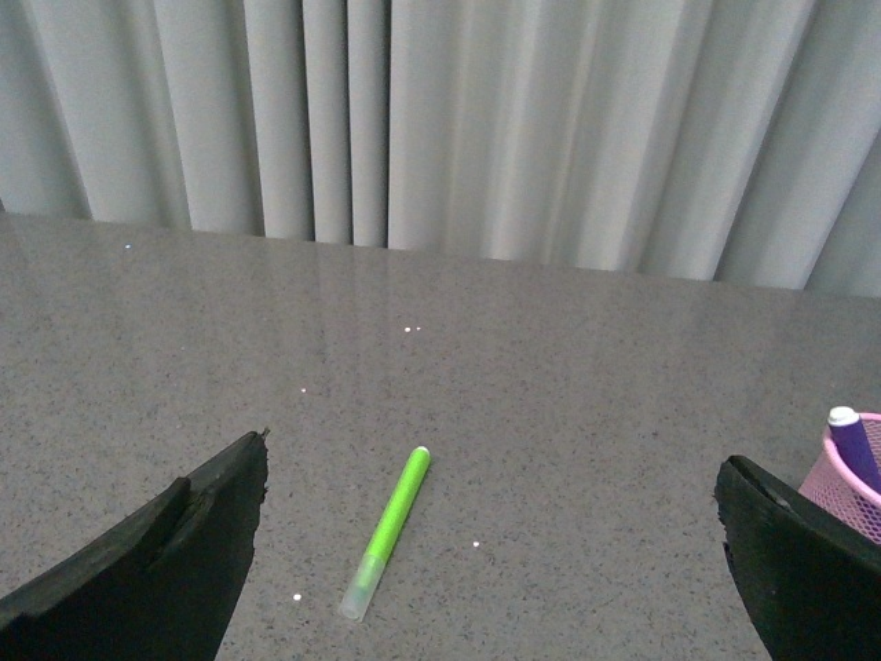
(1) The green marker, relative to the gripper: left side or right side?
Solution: Left
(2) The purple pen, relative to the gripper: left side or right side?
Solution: Right
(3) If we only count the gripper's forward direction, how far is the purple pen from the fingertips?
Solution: 16.8 centimetres
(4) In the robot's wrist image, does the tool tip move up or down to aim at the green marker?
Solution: Down
